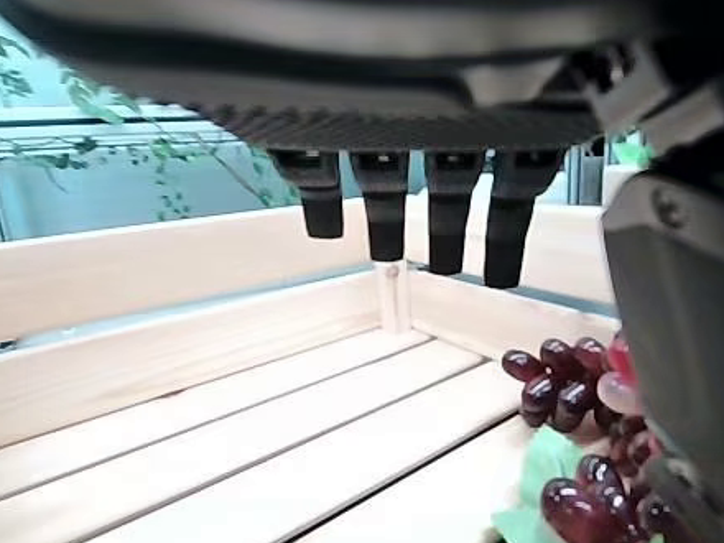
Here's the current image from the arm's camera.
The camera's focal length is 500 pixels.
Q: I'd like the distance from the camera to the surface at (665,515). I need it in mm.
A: 167 millimetres
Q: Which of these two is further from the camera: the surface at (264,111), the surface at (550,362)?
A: the surface at (550,362)
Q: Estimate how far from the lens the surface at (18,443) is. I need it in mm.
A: 356 millimetres
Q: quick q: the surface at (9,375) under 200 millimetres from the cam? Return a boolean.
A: false
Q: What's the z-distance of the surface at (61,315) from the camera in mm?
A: 351 millimetres
